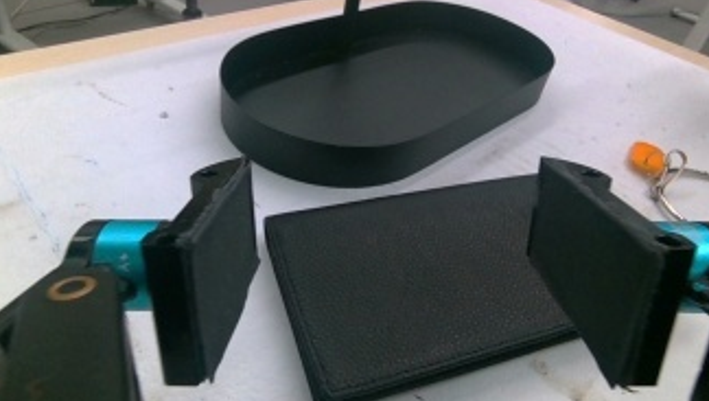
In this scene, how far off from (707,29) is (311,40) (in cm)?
263.6

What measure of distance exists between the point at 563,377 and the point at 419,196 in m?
0.109

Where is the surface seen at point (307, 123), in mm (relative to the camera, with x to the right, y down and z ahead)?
(-32, -52, 321)

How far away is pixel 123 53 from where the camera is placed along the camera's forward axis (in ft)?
1.177

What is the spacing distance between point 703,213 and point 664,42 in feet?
1.279

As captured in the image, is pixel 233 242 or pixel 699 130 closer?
pixel 233 242

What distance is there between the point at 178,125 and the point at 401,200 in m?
0.151

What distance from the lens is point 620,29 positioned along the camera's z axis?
61.4cm

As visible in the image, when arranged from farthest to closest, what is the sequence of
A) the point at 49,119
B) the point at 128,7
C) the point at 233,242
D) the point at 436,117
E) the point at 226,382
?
the point at 128,7
the point at 436,117
the point at 49,119
the point at 226,382
the point at 233,242

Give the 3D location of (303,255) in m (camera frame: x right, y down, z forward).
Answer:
(-0.024, 0.025, 0.220)

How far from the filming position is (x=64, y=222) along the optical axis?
22.9 cm

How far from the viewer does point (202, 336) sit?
0.081 meters

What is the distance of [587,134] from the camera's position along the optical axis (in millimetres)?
362

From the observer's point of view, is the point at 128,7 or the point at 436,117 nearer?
the point at 436,117

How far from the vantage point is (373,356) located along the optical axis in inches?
7.39

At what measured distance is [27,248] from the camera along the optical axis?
0.215m

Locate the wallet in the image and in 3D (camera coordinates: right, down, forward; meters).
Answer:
(425, 285), at (0.032, 0.038, 0.216)

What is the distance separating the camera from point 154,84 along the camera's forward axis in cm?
33.1
